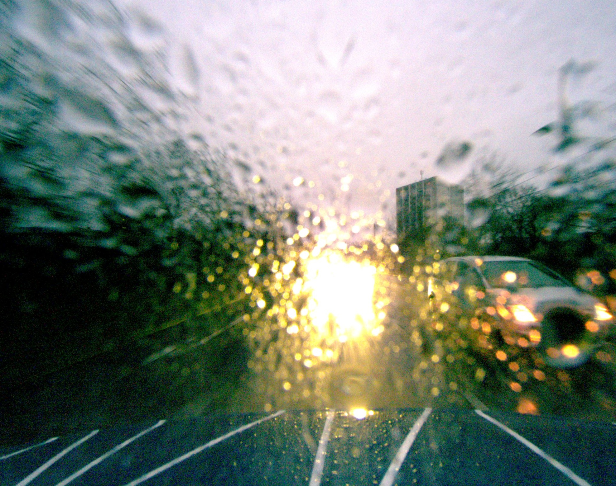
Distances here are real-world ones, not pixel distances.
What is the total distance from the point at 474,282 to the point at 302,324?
455 centimetres

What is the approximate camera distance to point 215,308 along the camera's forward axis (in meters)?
11.2

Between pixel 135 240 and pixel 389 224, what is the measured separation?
83.2ft

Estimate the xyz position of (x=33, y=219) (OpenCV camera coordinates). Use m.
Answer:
(-11.26, -0.93, 12.96)

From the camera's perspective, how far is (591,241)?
3853 cm

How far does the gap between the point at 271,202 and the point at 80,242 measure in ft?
63.9

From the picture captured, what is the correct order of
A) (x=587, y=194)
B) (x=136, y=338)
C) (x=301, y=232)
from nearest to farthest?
(x=136, y=338) → (x=587, y=194) → (x=301, y=232)

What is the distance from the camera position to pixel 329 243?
200ft

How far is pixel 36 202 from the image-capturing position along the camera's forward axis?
12.9m

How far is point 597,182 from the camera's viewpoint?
2834 cm

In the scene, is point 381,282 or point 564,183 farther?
point 381,282

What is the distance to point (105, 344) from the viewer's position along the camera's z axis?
21.1 ft

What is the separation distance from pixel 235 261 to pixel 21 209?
16926 mm

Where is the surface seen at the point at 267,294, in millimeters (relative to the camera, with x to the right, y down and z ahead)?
(-2357, 3047, 16876)

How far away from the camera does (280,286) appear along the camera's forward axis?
2159cm

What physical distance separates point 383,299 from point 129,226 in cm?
1217

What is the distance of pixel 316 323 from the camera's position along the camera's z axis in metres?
7.80

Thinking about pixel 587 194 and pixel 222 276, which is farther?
pixel 587 194

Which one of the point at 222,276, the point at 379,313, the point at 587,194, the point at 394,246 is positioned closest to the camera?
the point at 379,313

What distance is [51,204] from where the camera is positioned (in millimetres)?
13746

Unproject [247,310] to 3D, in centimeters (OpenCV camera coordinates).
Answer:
(-223, 258, 1079)

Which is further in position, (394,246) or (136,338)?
(394,246)

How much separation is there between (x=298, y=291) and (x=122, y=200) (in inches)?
669
